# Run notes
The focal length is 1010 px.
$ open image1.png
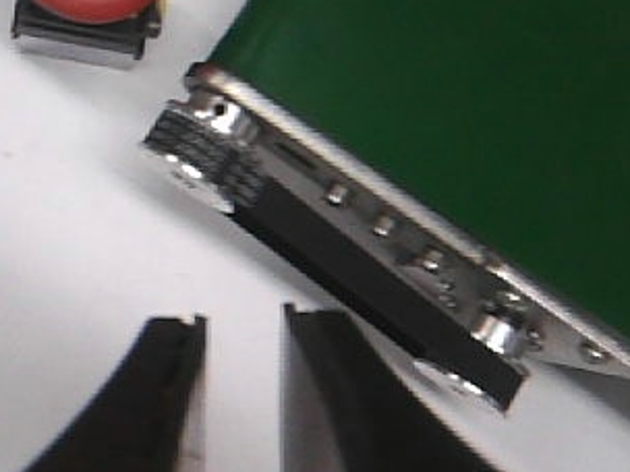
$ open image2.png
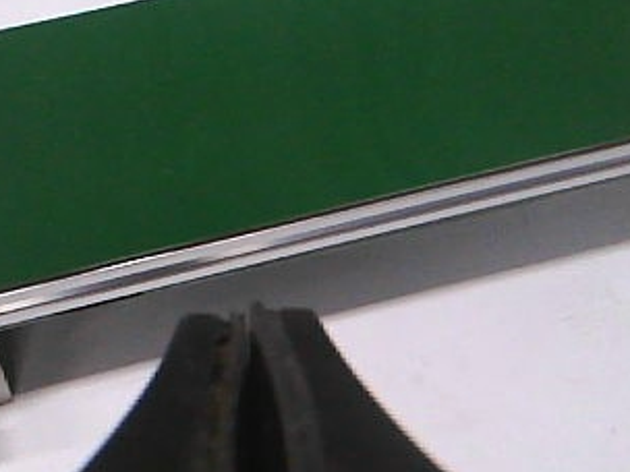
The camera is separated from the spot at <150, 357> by 43.8 cm.
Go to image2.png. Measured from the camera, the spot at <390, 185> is 40.0 cm away.
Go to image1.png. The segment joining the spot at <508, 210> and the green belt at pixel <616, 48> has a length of 5.1 cm.
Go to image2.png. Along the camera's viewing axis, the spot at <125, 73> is 44.1 cm out.
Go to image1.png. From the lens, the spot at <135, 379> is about 10.4 cm away.
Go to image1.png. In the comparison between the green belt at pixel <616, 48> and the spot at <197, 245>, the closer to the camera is the green belt at pixel <616, 48>.
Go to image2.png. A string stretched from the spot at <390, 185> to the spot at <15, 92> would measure 17.0 cm.
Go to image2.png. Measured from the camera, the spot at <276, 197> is 39.7 cm away.
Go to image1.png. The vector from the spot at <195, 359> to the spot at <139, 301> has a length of 18.6 cm.
